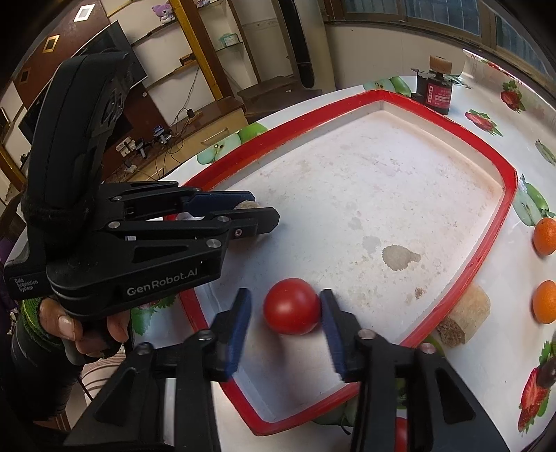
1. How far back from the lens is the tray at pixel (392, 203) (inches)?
6.1
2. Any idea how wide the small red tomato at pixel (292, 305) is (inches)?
1.2
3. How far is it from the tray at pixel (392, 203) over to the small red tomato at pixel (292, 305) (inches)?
4.5
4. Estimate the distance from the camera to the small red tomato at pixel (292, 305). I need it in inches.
4.1
